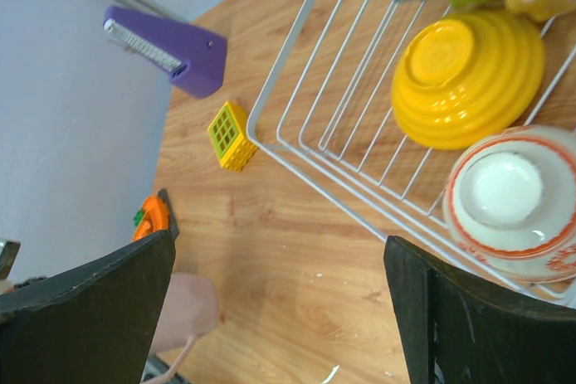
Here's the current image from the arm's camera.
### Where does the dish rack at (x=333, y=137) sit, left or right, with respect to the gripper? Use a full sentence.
In the photo, the dish rack at (x=333, y=137) is found to the right of the gripper.

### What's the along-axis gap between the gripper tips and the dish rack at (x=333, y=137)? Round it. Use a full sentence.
The fingertips would draw level with the dish rack at (x=333, y=137) after a forward move of 0.26 m.

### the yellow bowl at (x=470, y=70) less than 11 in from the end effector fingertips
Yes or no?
Yes.

